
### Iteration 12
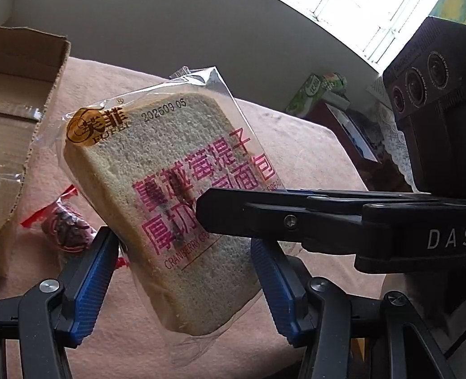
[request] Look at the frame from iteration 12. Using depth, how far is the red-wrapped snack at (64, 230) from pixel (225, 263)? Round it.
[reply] About 12 centimetres.

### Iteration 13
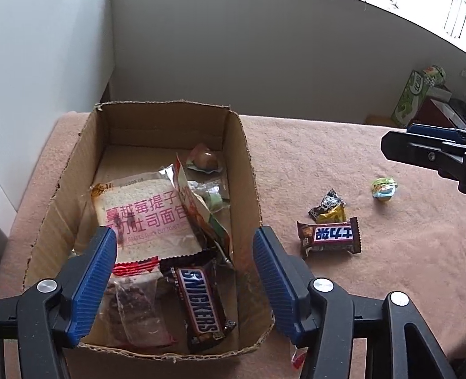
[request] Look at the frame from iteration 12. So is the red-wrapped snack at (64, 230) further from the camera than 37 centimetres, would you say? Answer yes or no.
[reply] No.

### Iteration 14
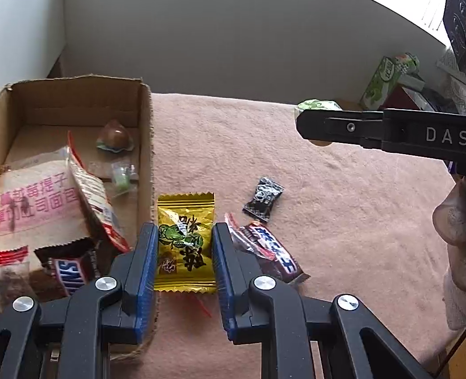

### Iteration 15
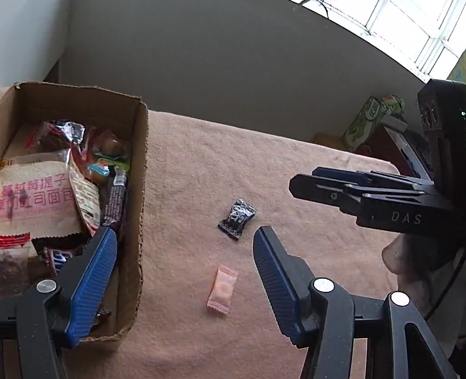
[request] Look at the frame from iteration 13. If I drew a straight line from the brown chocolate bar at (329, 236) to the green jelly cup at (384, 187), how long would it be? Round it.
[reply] About 14 centimetres.
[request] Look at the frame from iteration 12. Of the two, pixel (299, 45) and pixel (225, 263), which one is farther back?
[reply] Pixel (299, 45).
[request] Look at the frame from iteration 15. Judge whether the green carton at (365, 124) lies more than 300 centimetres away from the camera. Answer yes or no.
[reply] No.
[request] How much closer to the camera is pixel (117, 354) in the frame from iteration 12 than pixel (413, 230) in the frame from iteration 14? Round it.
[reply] 17 centimetres.
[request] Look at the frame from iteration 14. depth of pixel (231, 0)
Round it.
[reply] About 63 centimetres.
